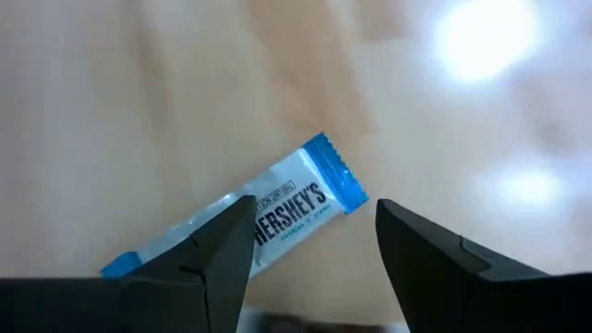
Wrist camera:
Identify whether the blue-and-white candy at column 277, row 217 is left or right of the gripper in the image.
For the blue-and-white candy at column 277, row 217, it's left.

